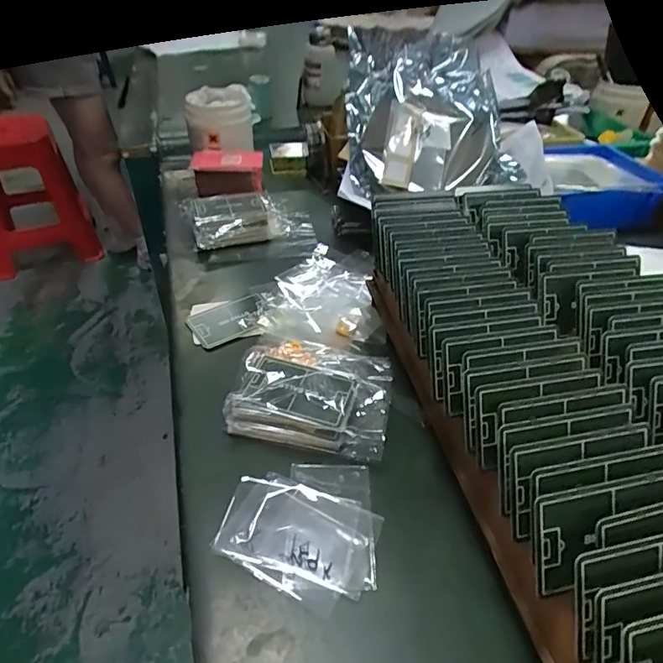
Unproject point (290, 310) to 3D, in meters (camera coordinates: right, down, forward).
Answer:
(-0.042, -0.022, 0.491)

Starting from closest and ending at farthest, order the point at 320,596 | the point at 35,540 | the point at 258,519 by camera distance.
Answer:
the point at 320,596 → the point at 258,519 → the point at 35,540

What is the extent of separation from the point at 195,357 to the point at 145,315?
127.9 cm

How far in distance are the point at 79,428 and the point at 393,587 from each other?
48.60 inches

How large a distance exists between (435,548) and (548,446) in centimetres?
11.1

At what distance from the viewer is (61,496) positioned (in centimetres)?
112.3

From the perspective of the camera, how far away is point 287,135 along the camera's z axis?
86.7cm

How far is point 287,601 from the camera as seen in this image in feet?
0.95

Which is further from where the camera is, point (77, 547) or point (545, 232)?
point (77, 547)

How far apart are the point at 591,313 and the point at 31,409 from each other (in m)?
1.46

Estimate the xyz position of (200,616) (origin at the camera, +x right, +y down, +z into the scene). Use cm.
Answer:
(-7.8, 16.9, 28.4)

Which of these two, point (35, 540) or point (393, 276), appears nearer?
point (393, 276)

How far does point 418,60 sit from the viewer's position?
0.70 metres

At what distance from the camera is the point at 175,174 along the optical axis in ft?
2.55

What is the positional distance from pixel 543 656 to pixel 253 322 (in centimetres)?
34.3

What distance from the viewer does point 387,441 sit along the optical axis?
37.2cm

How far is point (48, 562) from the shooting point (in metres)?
1.02

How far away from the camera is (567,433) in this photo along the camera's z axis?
25.9 cm

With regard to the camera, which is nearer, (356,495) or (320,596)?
(320,596)

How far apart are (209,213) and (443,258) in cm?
32.7

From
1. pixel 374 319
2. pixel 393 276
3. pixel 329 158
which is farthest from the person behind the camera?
pixel 329 158

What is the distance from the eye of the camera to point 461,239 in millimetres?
411

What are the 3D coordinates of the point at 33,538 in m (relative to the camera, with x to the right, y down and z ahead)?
(-0.637, 0.442, 1.027)
